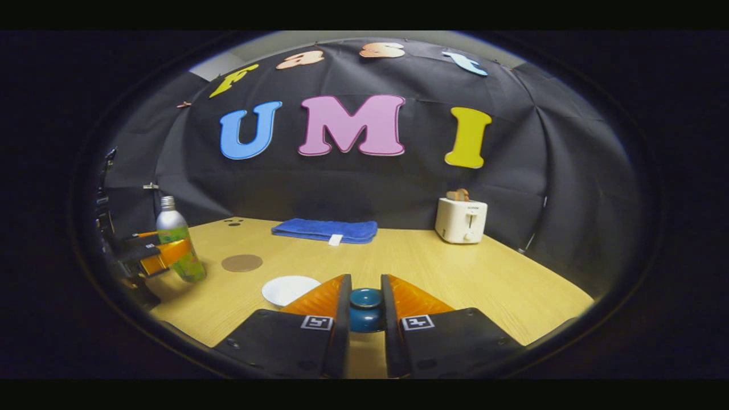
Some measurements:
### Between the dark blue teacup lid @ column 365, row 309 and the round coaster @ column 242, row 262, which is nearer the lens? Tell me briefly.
That would be the dark blue teacup lid.

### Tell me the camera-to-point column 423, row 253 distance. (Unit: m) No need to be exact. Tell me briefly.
The depth is 0.43 meters.

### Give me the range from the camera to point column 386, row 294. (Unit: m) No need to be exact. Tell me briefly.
Its depth is about 0.11 meters.

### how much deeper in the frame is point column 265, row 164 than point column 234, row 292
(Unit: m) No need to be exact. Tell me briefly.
Around 0.37 meters deeper.

